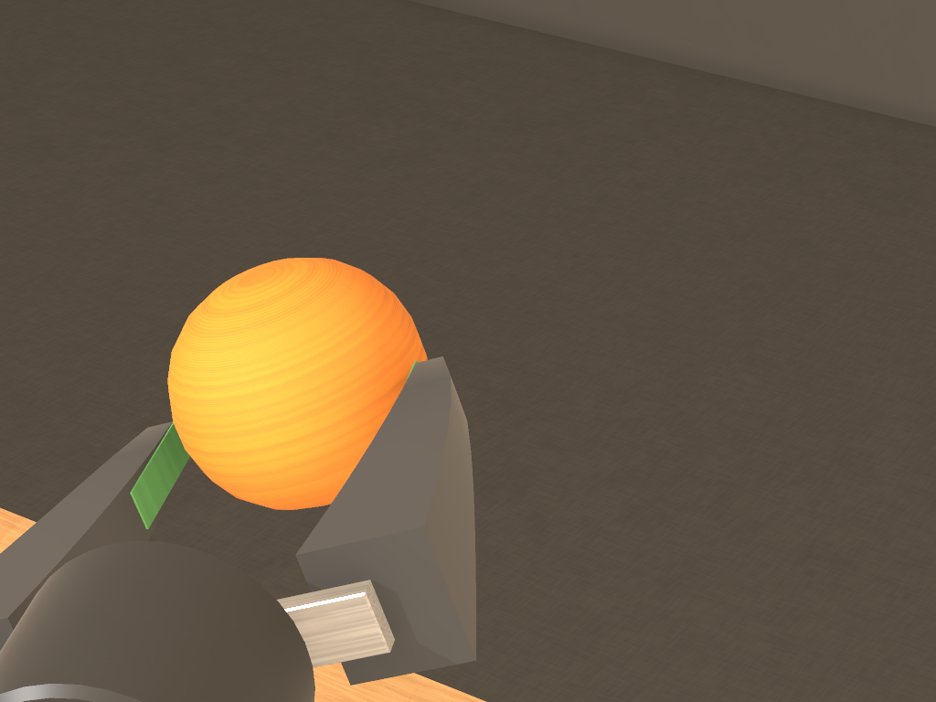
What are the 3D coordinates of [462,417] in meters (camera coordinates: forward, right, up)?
(0.582, -0.001, -0.017)

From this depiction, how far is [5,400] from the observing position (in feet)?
10.00

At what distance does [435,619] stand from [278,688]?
4.0 centimetres

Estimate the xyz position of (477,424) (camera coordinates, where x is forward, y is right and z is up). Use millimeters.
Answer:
(3018, 13, -97)

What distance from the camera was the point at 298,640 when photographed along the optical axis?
494mm

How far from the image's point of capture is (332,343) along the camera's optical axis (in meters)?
0.59

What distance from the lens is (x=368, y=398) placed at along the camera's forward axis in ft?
1.94

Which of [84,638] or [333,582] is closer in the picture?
[84,638]

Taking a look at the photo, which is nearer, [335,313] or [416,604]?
[416,604]

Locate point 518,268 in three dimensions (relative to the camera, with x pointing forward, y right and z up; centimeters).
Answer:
(346.9, 7.7, 12.5)

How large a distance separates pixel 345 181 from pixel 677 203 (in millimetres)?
544

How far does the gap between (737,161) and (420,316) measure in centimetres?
82.3

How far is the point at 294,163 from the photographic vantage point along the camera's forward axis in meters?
3.83

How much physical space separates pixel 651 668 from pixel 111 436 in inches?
32.80

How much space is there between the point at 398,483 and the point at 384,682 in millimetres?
334

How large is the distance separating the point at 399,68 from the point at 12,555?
147.76 inches

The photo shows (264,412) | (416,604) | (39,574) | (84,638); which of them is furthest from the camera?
(264,412)

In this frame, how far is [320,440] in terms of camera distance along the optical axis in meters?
0.59

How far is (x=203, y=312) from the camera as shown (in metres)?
0.61

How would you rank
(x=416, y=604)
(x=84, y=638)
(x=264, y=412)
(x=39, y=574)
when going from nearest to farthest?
(x=84, y=638), (x=416, y=604), (x=39, y=574), (x=264, y=412)

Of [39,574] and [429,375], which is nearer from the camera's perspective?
[39,574]

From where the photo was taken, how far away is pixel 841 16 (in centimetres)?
408.5

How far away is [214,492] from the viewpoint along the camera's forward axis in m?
2.84
